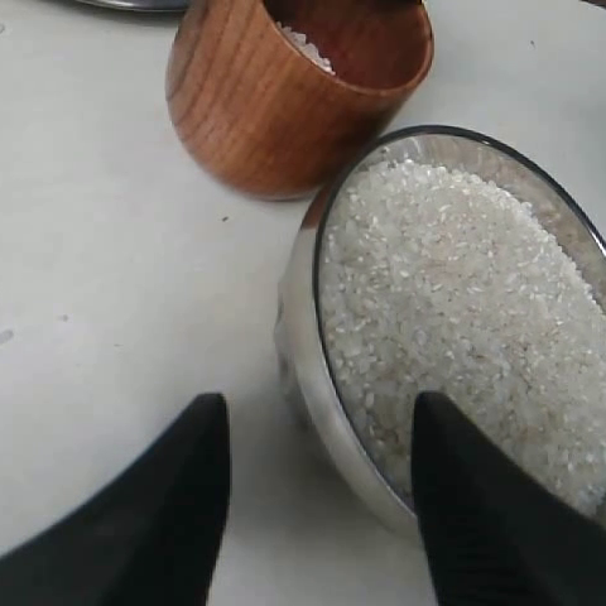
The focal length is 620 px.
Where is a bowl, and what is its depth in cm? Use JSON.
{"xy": [263, 119], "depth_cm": 18.5}
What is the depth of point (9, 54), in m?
0.210
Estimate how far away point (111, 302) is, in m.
0.199
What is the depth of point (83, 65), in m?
0.223
